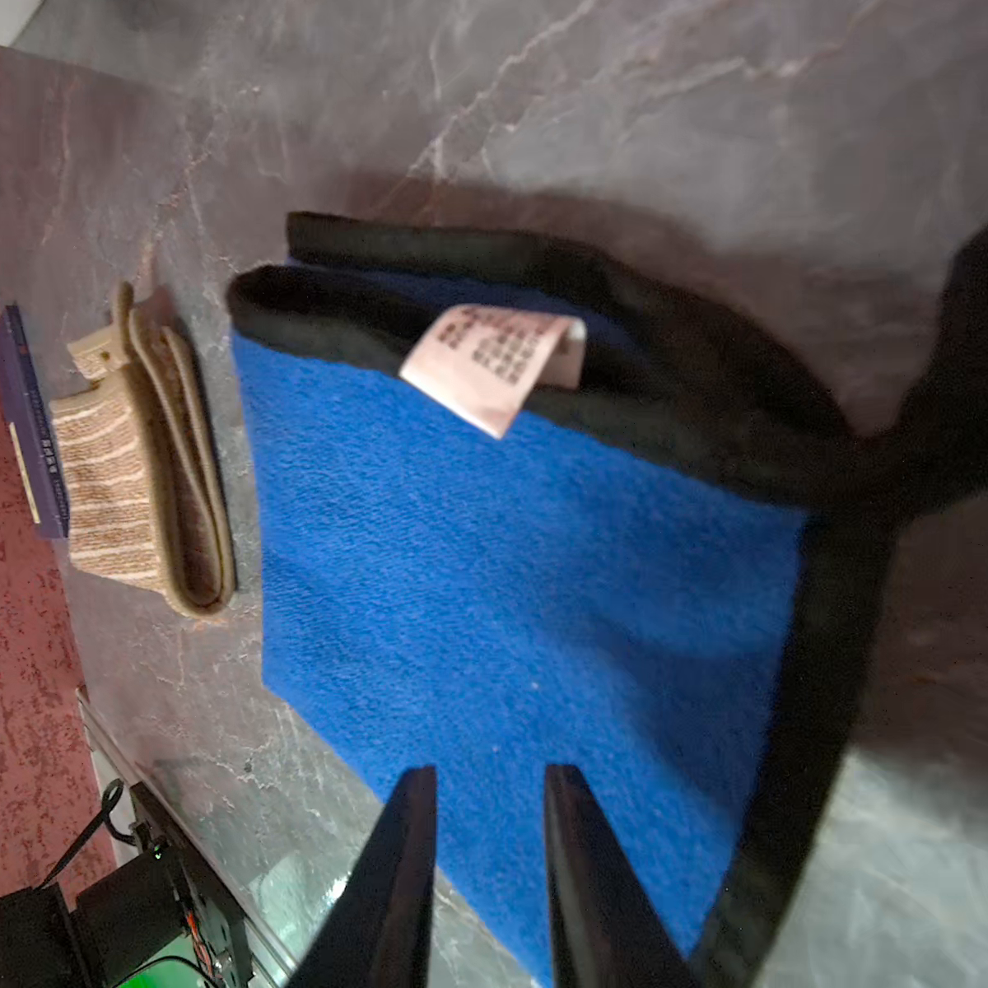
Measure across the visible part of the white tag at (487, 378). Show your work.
True span ≈ 2.2 cm
Endpoints: (462, 417), (531, 311)
Span in pixels = √((531 − 462)² + (417 − 311)²) = 126 px
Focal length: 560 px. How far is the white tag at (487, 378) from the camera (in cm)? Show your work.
Depth = focal length × true span ÷ span in pixels = 560 × 2.2 ÷ 126 = 9.8 cm
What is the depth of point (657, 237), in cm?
10.2
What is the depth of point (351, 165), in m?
0.15
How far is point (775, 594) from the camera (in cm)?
9.2
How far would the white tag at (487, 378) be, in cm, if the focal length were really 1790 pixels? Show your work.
Depth = focal length × true span ÷ span in pixels = 1790 × 2.2 ÷ 126 = 31.3 cm
